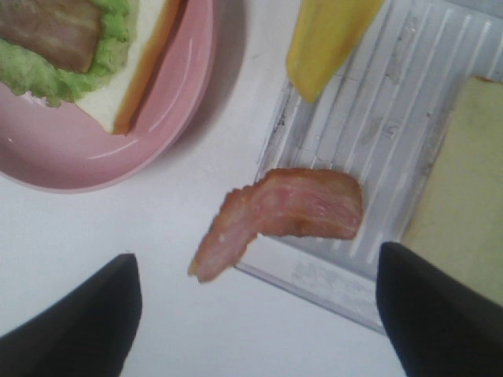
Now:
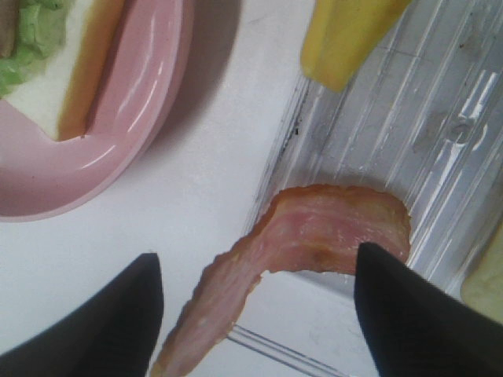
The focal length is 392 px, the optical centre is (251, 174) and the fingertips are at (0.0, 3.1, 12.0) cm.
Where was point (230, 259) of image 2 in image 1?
[241, 198]
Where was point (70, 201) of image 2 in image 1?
[111, 179]
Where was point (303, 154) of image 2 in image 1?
[287, 147]
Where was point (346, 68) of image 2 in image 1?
[315, 87]
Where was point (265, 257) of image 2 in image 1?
[261, 218]
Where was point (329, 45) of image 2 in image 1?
[303, 68]
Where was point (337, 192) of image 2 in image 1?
[311, 173]
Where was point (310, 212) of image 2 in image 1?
[292, 189]
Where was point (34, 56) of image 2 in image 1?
[105, 72]
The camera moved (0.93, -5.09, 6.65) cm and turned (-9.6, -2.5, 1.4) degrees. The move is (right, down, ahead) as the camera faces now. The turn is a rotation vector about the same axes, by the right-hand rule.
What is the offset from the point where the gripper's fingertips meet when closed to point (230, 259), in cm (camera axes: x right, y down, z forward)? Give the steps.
Match in image 1: (241, 198)
Lens distortion: small
Corrected for the turn = (241, 198) rotated by (9.6, 2.5, -1.4) degrees = (258, 132)
Parallax in y = 132 − 259 = -127 px
Pixels from centre = 132 − 174 = -42 px
Depth = (focal length × move down − pixels from centre × move ahead) / parallax = (392 × (-5.09) − (-42) × 6.65) / (-127) = (-1995.28 − (-279.3)) / (-127) = -1715.98 / (-127) = 13.5 cm
Right of the camera = (x − centre x) × depth / focal length = (230 − 251) × 13.5 / 392 = -0.7 cm
Down from the camera = (y − centre y) × depth / focal length = (259 − 174) × 13.5 / 392 = 2.9 cm
From the fingertips = (right, down, depth) − fingertips = (-0.7, 2.9, 13.5) − (0.0, 3.1, 12.0) = (-0.7, -0.2, 1.5) cm
If I closed now, would that point be between the fingertips? maybe
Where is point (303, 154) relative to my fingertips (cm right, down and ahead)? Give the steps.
Match in image 1: (287, 147)
Lens distortion: small
Corrected for the turn = (287, 147) rotated by (9.6, 2.5, -1.4) degrees = (304, 78)
Parallax in y = 78 − 154 = -76 px
Pixels from centre = 78 − 174 = -96 px
Depth = (focal length × move down − pixels from centre × move ahead) / parallax = (392 × (-5.09) − (-96) × 6.65) / (-76) = (-1995.28 − (-638.4)) / (-76) = -1356.88 / (-76) = 17.9 cm
Right of the camera = (x − centre x) × depth / focal length = (303 − 251) × 17.9 / 392 = 2.4 cm
Down from the camera = (y − centre y) × depth / focal length = (154 − 174) × 17.9 / 392 = -0.9 cm
From the fingertips = (right, down, depth) − fingertips = (2.4, -0.9, 17.9) − (0.0, 3.1, 12.0) = (2.4, -4.0, 5.9) cm
If I closed now, would that point be between the fingertips? no
